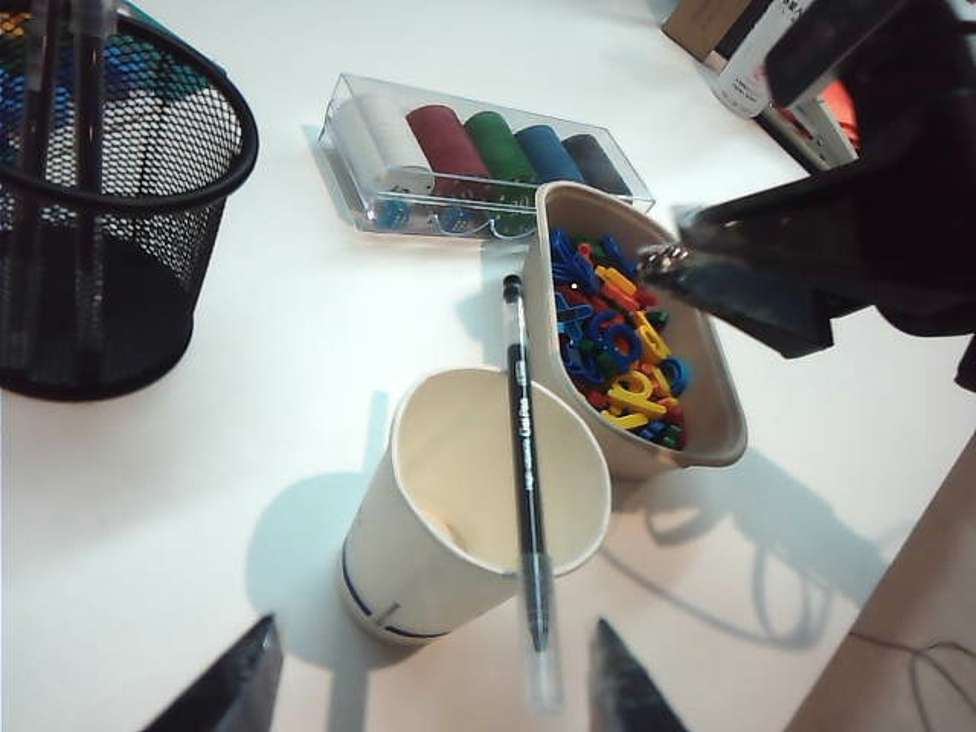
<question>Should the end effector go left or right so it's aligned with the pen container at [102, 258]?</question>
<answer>left</answer>
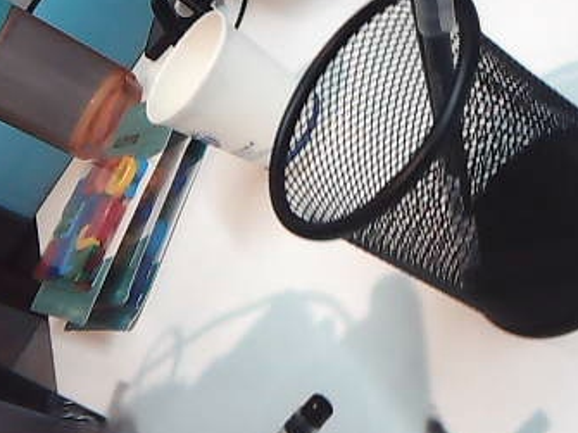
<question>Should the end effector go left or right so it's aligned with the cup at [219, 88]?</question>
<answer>left</answer>
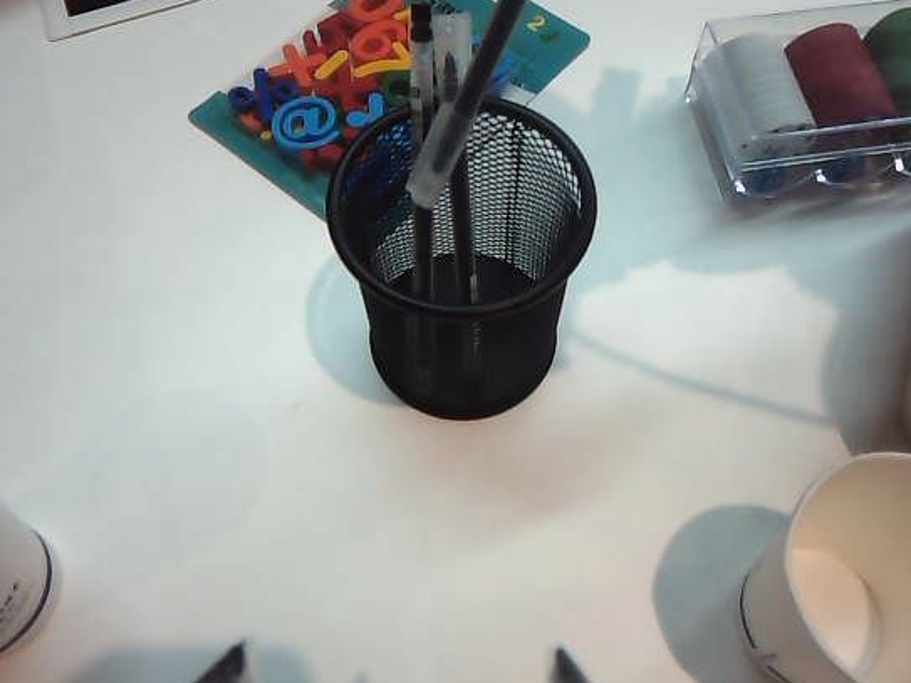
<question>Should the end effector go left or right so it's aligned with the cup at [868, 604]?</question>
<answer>right</answer>
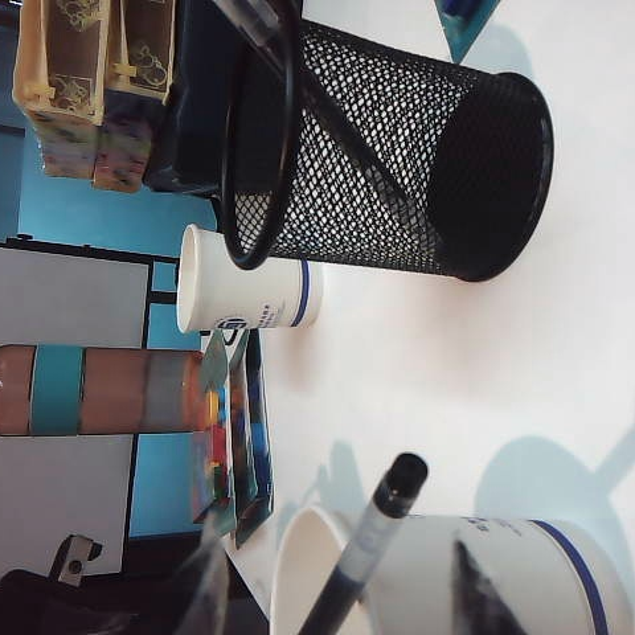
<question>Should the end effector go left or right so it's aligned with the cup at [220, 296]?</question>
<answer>left</answer>
